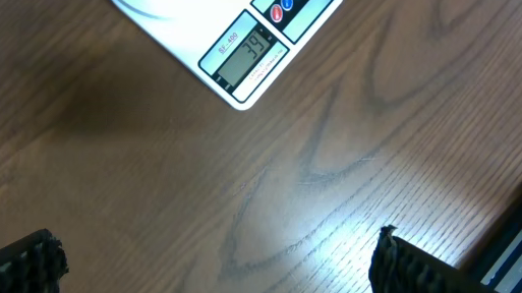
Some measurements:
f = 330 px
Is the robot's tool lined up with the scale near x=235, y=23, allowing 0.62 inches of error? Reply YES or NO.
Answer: NO
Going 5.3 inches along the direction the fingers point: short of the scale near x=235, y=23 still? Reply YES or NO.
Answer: YES
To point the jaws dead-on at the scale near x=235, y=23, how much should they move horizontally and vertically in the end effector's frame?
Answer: right by 0.6 inches and up by 1.3 inches
